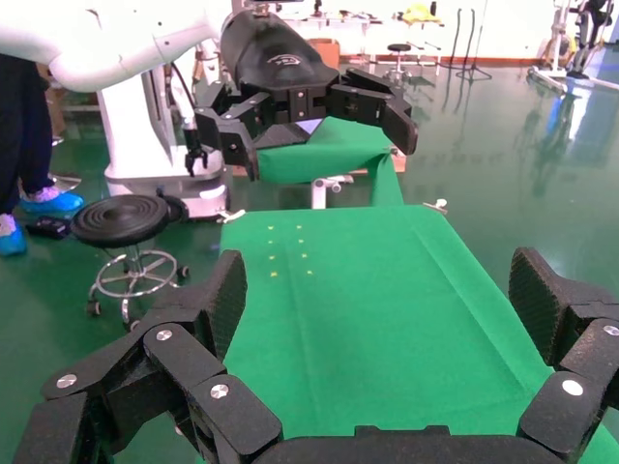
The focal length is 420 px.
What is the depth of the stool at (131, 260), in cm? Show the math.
True span ~ 35.8 cm
Edge pixels: (120, 195), (138, 297)
Span in the image = sqrt((138 - 120)**2 + (297 - 195)**2) = 104 px
Depth = focal length * true span / span in the image = 420 * 35.8 / 104 = 144.6 cm
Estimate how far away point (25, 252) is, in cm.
177.3
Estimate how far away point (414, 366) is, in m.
0.678
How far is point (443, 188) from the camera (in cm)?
246.5
